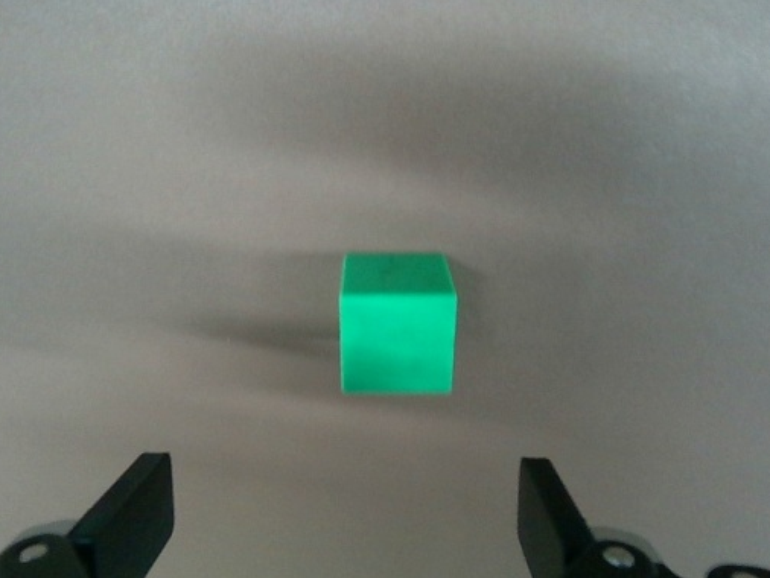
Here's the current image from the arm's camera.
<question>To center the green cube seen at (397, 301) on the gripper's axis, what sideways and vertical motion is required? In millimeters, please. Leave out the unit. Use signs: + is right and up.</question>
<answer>+14, +53</answer>
